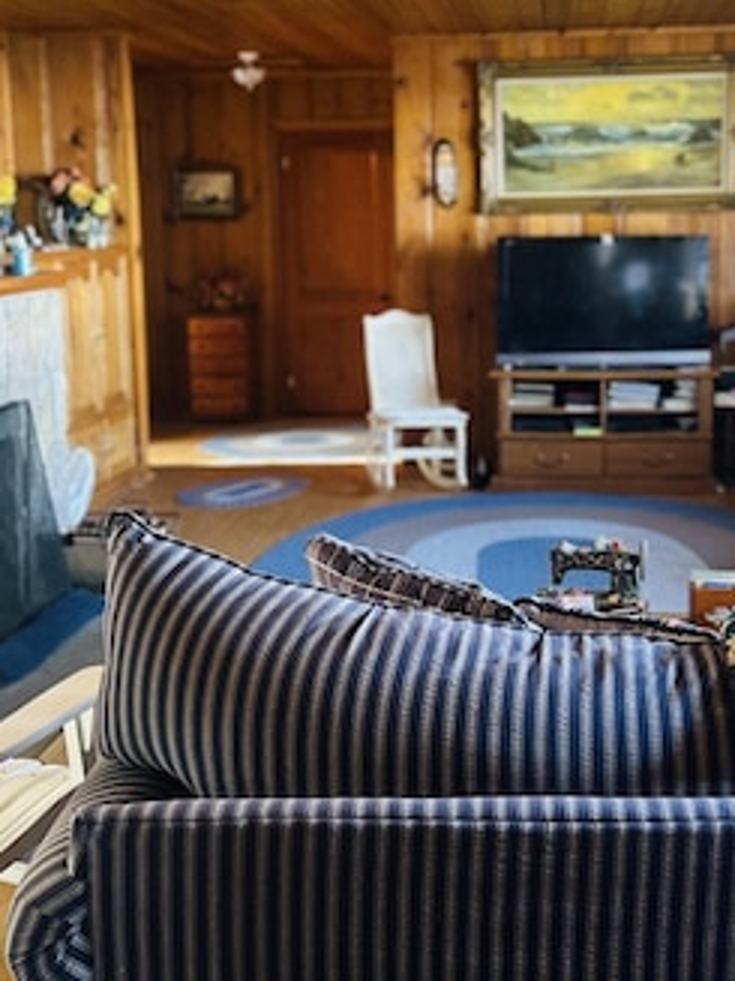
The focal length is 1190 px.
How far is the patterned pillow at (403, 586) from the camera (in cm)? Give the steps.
Opposite edges: (305, 552), (527, 626)
Real size ≈ 27.9 cm
Size in pixels = √((527 - 305)² + (626 - 552)²) = 234 px
Depth = focal length × real size / size in pixels = 1190 × 27.9 / 234 = 141.9 cm
